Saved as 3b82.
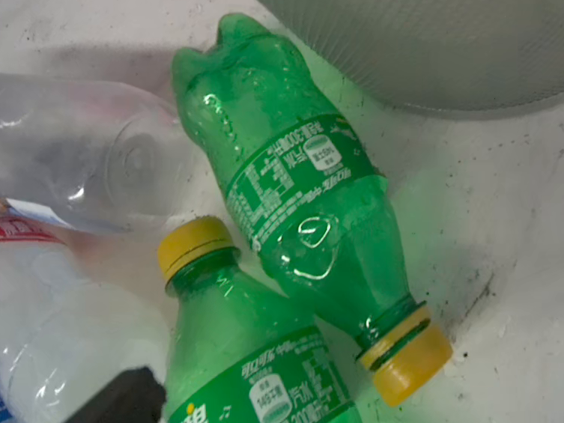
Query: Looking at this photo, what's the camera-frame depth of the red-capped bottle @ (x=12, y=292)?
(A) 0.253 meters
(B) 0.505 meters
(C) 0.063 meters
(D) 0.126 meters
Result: (A)
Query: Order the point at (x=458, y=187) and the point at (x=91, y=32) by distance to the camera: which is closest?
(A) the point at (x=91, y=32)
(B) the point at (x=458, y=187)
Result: (B)
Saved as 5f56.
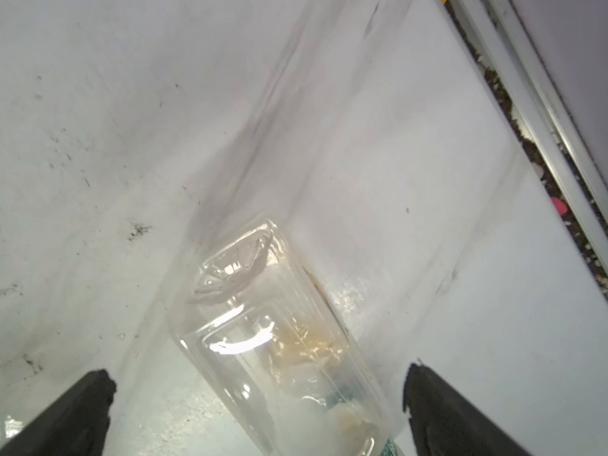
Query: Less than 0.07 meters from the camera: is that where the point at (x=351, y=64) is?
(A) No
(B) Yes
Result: (A)
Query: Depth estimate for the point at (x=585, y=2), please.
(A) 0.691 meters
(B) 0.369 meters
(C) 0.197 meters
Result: (C)
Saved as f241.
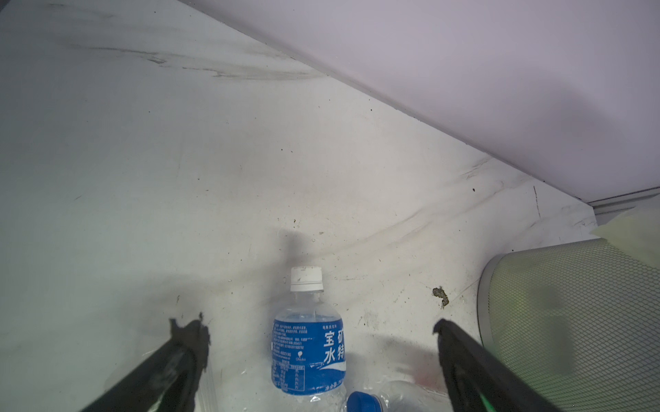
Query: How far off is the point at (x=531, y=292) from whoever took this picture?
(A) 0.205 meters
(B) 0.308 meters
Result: (B)
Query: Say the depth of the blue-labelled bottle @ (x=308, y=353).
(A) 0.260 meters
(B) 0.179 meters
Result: (B)
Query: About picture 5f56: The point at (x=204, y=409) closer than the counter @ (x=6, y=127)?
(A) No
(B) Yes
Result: (A)
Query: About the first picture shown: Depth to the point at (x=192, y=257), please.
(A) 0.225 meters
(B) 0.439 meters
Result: (A)
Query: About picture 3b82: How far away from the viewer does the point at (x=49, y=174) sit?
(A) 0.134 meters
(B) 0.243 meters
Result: (B)
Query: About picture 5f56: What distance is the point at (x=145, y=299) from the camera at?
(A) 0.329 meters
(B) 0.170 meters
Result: (B)
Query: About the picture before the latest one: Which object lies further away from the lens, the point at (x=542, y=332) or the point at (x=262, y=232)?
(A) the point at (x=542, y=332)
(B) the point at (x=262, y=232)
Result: (A)
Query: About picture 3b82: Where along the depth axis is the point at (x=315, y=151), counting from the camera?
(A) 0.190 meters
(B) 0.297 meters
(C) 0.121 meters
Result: (A)
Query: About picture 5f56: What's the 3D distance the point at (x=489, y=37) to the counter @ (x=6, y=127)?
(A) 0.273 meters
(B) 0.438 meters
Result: (A)
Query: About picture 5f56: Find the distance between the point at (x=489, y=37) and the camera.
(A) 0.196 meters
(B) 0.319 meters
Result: (A)
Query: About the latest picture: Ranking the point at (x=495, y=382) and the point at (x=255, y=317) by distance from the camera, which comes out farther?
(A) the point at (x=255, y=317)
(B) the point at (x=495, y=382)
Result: (A)
